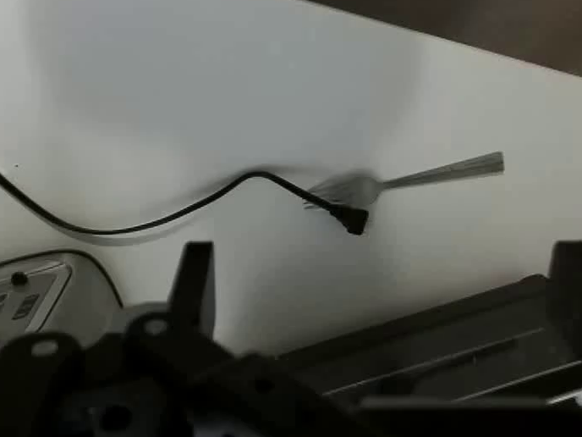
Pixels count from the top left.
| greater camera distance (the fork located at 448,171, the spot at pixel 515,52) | the spot at pixel 515,52 |
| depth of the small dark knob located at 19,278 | 521 millimeters |
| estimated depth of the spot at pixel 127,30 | 536 millimeters |
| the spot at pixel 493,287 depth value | 666 millimeters |
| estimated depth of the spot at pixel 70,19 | 526 millimeters |
